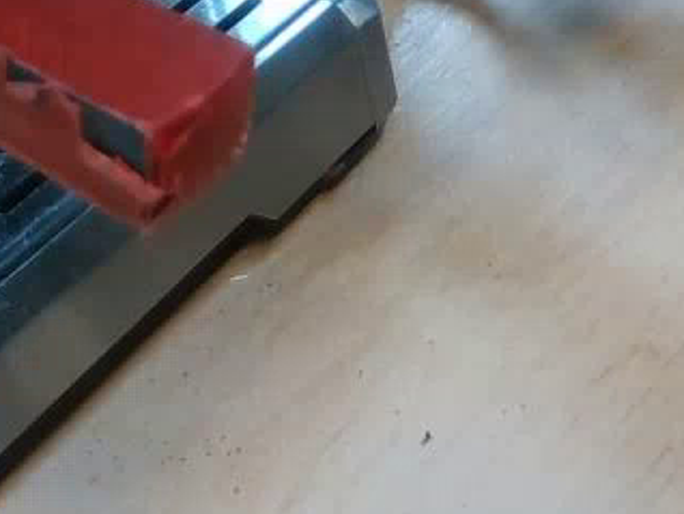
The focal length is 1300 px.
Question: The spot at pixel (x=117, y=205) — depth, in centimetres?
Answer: About 14.7 cm from the camera.

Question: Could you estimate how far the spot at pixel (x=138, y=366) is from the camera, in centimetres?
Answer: I'd say 36.2 cm.

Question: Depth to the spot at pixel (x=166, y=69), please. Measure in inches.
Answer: That's 5.7 in.

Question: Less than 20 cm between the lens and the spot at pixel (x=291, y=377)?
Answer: nope

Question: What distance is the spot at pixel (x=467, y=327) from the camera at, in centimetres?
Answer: Estimated at 38.1 cm.

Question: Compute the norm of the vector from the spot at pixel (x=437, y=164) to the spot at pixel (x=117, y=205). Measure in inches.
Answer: It comes to 11.4 in.

